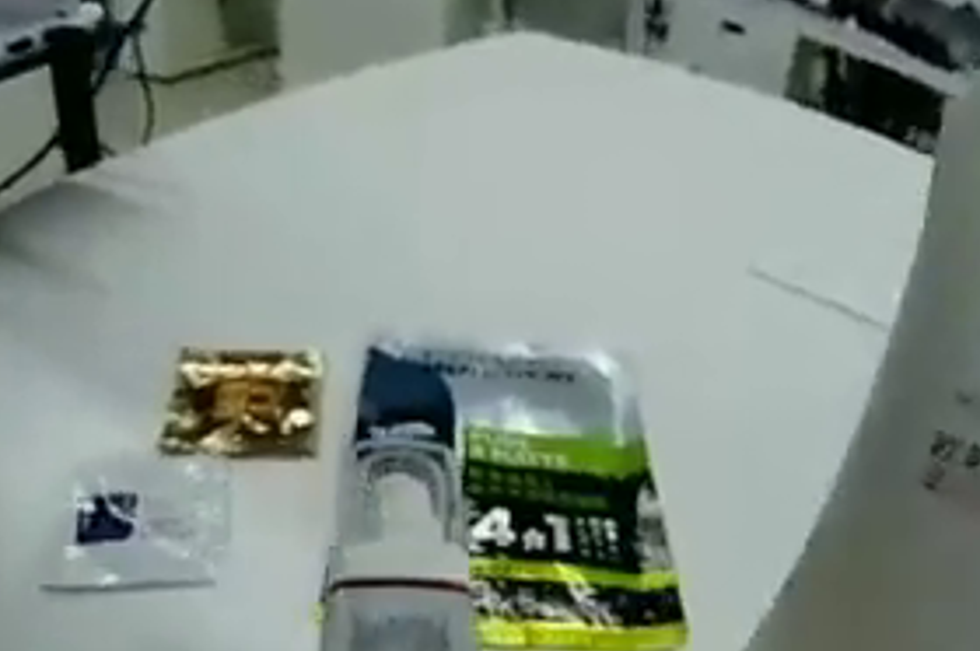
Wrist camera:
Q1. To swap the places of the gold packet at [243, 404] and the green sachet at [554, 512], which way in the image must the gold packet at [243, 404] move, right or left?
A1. Right.

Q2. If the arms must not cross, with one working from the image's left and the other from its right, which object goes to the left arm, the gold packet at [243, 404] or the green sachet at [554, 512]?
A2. The gold packet.

